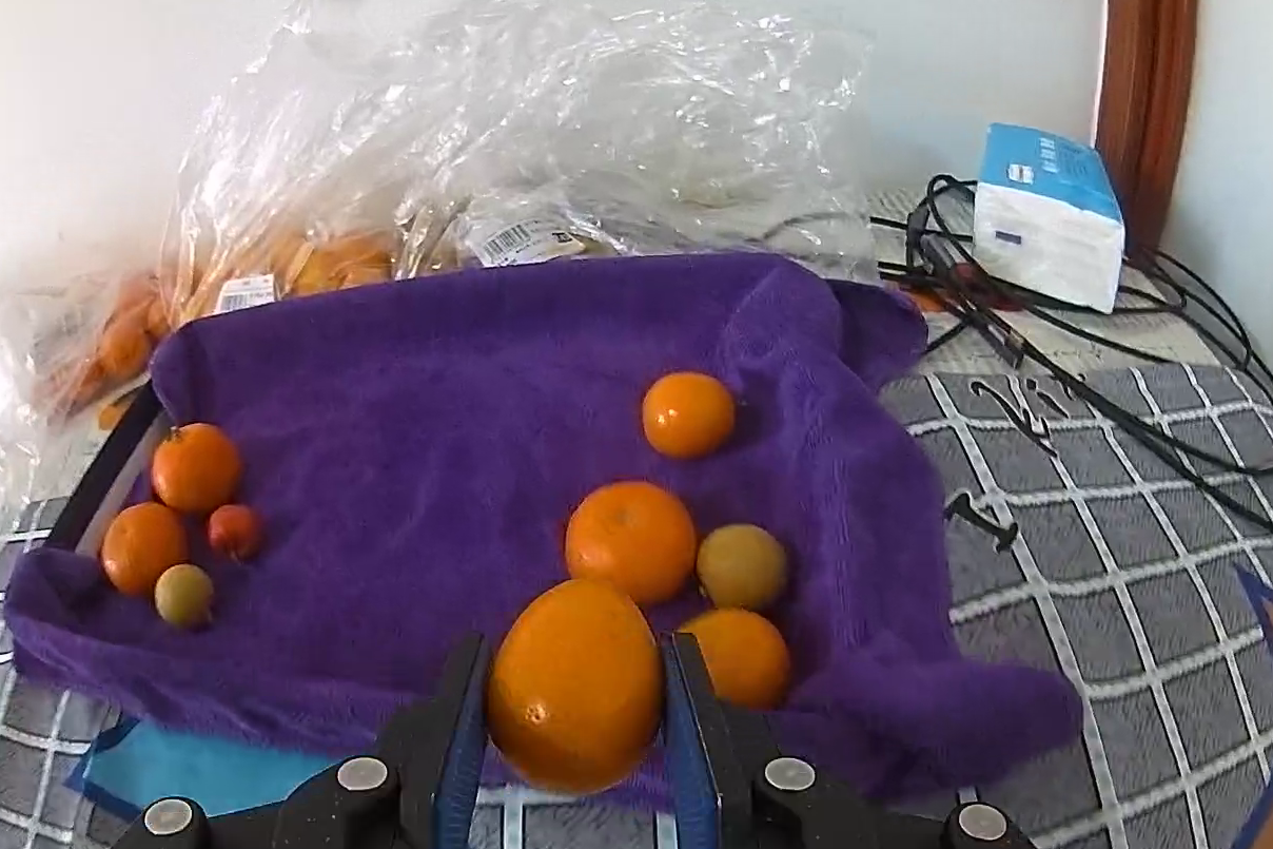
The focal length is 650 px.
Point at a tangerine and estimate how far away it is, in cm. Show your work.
Position in the image: (688, 412)
Endpoints: (642, 415), (735, 415)
Apparent size = 735 - 642 = 93 px
Real size: about 3.3 cm
Depth = focal length * real size / apparent size = 650 * 3.3 / 93 = 23.1 cm
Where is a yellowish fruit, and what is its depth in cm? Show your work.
Position in the image: (741, 560)
Endpoints: (697, 567), (786, 567)
Apparent size = 786 - 697 = 89 px
Real size: about 2.6 cm
Depth = focal length * real size / apparent size = 650 * 2.6 / 89 = 19.0 cm
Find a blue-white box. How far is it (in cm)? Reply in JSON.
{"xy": [1045, 213], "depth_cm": 24.5}
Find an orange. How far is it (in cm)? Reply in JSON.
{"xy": [576, 674], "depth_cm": 10.1}
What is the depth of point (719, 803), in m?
0.072
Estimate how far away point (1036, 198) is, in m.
0.244
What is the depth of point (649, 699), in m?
0.103
